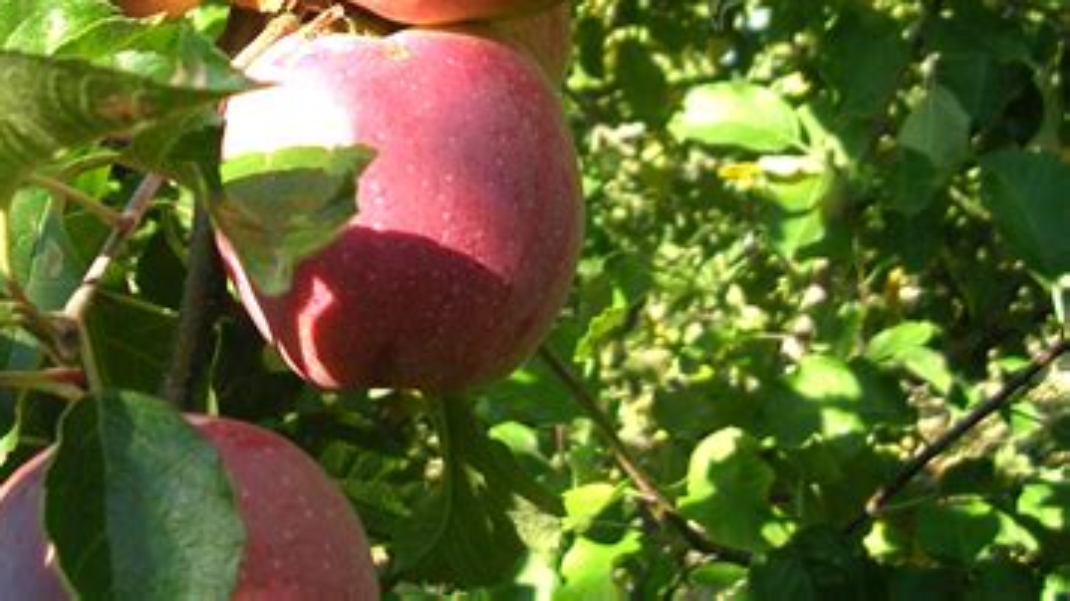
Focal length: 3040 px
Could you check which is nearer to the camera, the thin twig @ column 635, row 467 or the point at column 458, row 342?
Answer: The point at column 458, row 342 is closer.
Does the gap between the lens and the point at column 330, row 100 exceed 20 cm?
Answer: Yes
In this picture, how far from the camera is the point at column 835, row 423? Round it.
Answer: Looks like 91 cm.
